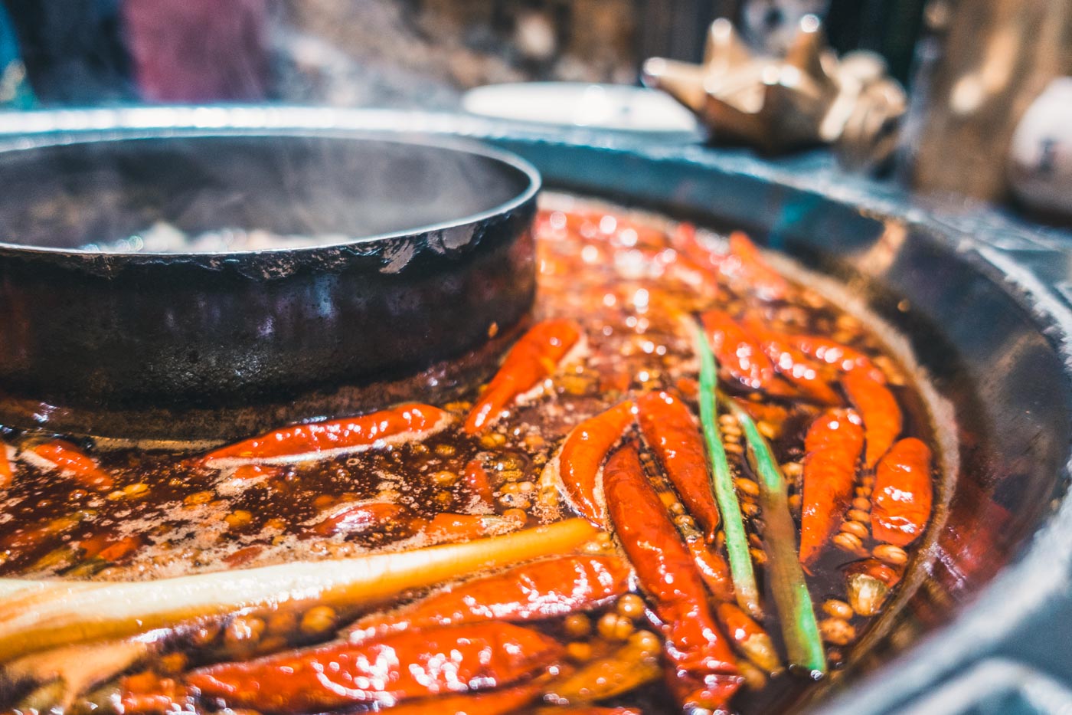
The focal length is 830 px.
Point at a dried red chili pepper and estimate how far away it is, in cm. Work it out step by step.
Location: (382, 670)
Endpoints: (189, 683), (562, 647)
Span in pixels = sqrt((562 - 189)^2 + (683 - 647)^2) = 375 px
Real span: about 7.2 cm
Distance from the camera = focal length * real span / span in pixels = 830 * 7.2 / 375 = 15.9 cm
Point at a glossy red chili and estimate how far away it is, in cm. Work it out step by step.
Location: (511, 596)
Endpoints: (348, 628), (629, 572)
Span in pixels = sqrt((629 - 348)^2 + (628 - 572)^2) = 287 px
Real span: about 6.2 cm
Distance from the camera = focal length * real span / span in pixels = 830 * 6.2 / 287 = 17.9 cm
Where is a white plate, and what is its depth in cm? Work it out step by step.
Location: (582, 107)
Endpoints: (462, 96), (694, 118)
Span in pixels = sqrt((694 - 462)^2 + (118 - 96)^2) = 233 px
Real span: about 14.6 cm
Distance from the camera = focal length * real span / span in pixels = 830 * 14.6 / 233 = 52.0 cm
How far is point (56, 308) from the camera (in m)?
0.209
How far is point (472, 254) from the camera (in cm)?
24.6
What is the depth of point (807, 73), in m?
0.396
